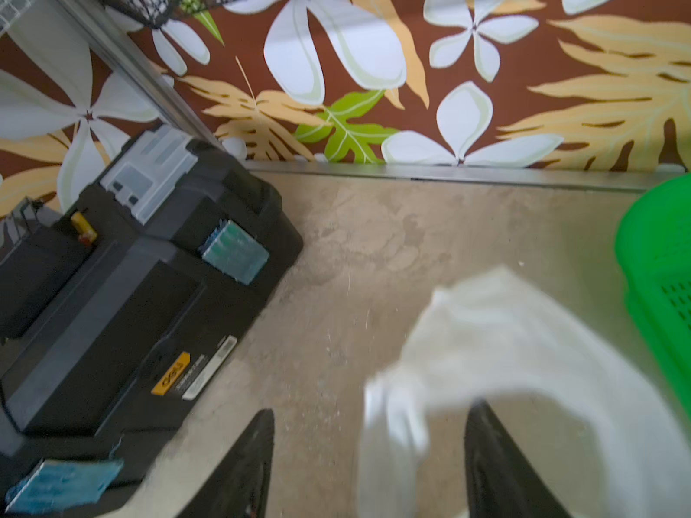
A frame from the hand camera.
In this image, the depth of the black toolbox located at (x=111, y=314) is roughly 25.8 cm.
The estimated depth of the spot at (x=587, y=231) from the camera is 31.4 cm.
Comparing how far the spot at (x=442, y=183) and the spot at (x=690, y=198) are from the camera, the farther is the spot at (x=442, y=183).
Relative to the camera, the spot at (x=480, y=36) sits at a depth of 28.0 cm.
